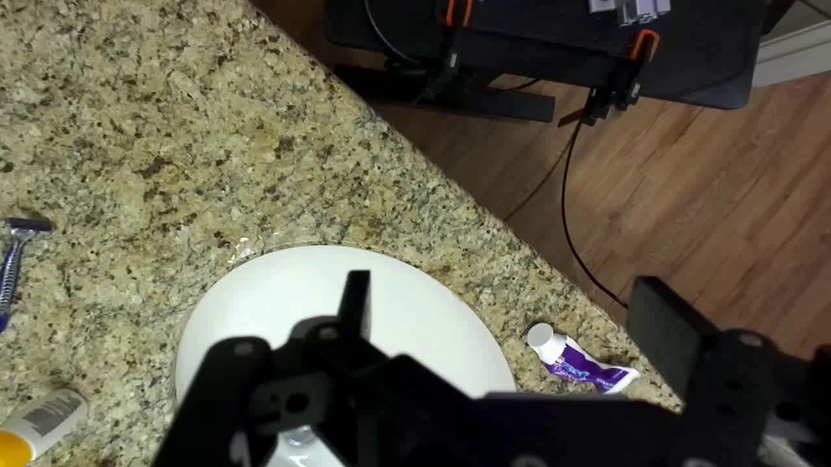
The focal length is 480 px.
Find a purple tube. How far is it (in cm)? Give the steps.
Pixel: (581, 366)
Opposite edges: (525, 336), (625, 388)
Size in the image = sqrt((625 - 525)^2 + (388 - 336)^2) = 113 px
Real size: about 13.9 cm
Depth = focal length * real size / size in the image = 480 * 13.9 / 113 = 59.0 cm
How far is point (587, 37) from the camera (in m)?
0.638
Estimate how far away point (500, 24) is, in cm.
62.2
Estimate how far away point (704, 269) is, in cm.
157.1
